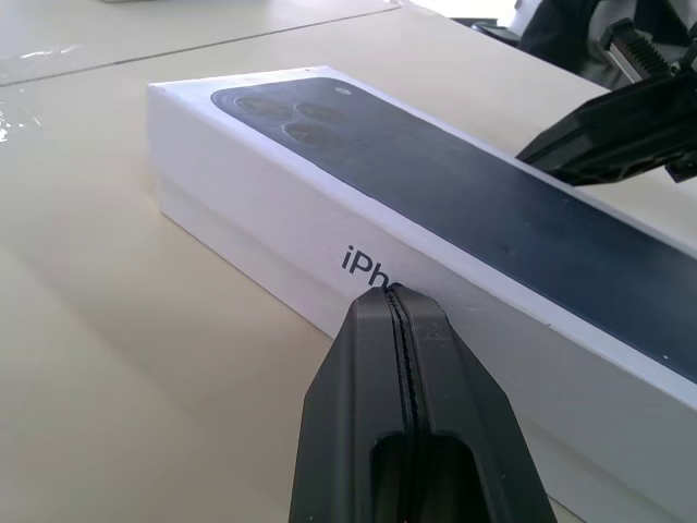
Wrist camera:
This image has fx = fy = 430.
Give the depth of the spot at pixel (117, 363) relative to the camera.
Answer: 10.5 cm
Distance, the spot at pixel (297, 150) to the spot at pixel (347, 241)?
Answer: 2.9 cm
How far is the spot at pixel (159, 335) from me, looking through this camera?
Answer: 11.4 cm
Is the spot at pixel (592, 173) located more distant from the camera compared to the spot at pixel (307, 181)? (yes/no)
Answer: yes
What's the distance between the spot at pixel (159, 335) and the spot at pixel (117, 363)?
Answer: 1.2 cm
